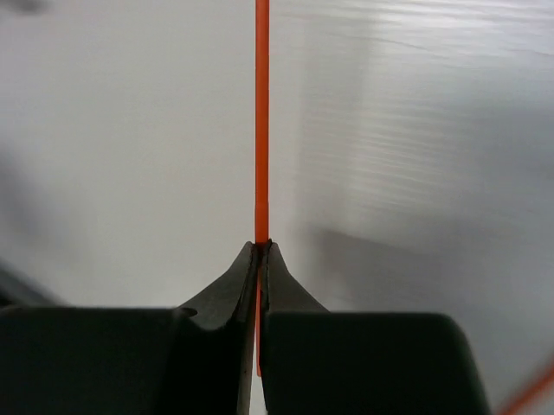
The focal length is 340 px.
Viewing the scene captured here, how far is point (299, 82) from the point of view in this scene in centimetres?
17.5

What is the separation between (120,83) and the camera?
24.7 centimetres

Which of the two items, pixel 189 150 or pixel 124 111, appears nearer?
pixel 189 150

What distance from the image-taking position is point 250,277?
103 mm

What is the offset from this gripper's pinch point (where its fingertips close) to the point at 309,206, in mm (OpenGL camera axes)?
(25, 20, -44)

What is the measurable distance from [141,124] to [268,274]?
0.194m

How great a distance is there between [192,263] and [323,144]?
0.146 m

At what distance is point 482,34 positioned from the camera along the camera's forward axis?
13.0 cm

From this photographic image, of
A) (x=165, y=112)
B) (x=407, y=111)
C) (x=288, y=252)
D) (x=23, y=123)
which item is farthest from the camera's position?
(x=23, y=123)

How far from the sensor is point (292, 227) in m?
0.205

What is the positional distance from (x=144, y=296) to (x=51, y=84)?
8.13 inches

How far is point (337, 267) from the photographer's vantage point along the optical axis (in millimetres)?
196

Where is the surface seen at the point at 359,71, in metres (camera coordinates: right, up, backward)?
(0.039, 0.066, -0.158)

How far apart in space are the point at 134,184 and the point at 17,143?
19.3 centimetres

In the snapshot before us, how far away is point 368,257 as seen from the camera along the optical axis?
18.4cm

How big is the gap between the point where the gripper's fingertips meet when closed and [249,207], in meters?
0.072

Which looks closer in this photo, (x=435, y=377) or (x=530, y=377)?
(x=435, y=377)

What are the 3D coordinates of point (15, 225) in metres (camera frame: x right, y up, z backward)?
(-0.342, -0.016, -0.437)

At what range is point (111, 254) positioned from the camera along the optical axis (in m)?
0.327

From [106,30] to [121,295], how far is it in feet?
0.786

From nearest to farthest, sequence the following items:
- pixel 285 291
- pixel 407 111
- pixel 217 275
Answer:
pixel 285 291 < pixel 407 111 < pixel 217 275

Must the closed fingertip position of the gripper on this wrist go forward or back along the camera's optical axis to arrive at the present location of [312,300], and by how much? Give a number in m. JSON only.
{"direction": "back", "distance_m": 0.064}

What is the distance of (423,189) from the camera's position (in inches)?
6.24

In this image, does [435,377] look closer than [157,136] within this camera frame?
Yes

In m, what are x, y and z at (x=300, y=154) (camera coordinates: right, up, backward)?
(0.013, 0.032, -0.187)

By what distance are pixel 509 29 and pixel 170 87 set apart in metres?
0.186

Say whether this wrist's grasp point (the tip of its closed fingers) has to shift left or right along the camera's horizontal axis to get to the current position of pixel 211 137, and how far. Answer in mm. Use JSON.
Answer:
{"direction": "left", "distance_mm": 36}
